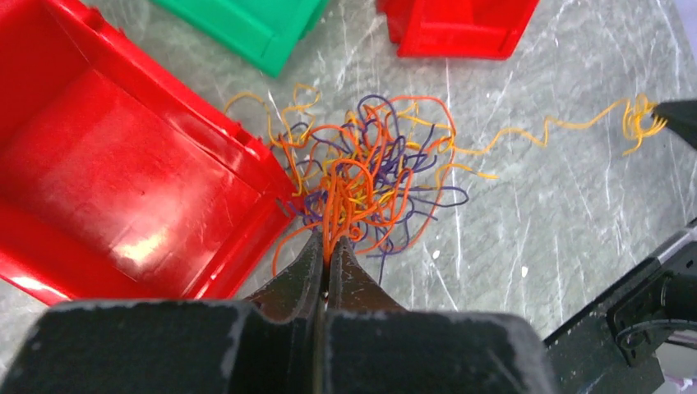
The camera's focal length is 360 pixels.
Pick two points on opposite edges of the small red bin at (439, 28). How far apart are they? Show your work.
Actual span ≈ 12.0 cm
Edge pixels: (388, 29), (523, 29)
Span in the image = 523 - 388 = 135 px
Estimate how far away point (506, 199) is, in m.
0.356
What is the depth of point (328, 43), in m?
0.301
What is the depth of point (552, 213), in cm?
37.6
